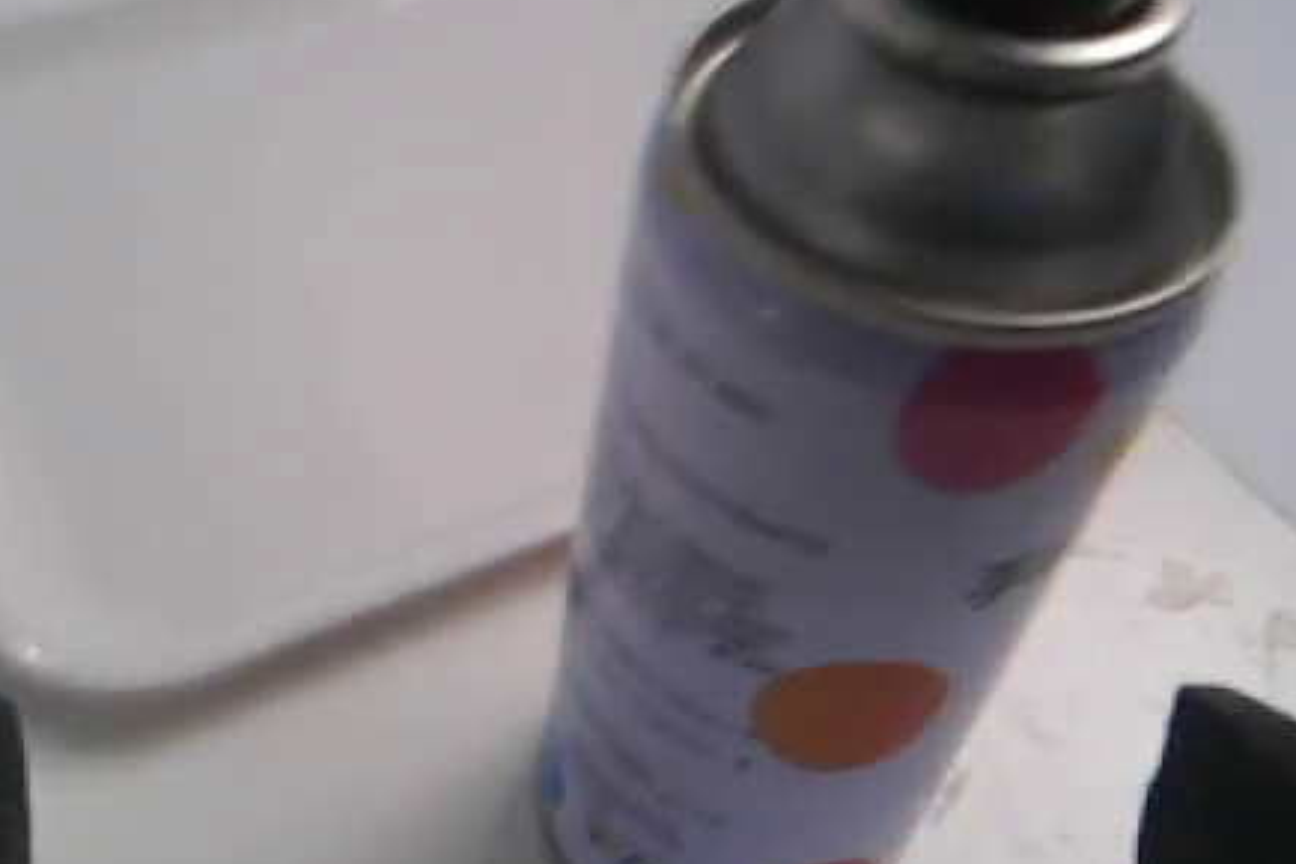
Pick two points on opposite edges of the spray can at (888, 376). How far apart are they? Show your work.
Physical size ≈ 5.4 cm
Endpoints: (615, 328), (1143, 421)
Apparent size = √((1143 − 615)² + (421 − 328)²) = 536 px
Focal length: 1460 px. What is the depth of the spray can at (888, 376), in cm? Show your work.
Distance = focal length × physical size ÷ apparent size = 1460 × 5.4 ÷ 536 = 14.7 cm
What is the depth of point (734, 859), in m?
0.20
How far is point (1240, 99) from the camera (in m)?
0.39
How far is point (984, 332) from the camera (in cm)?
12.9
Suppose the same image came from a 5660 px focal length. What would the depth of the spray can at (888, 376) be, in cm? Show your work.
Distance = focal length × physical size ÷ apparent size = 5660 × 5.4 ÷ 536 = 57.0 cm
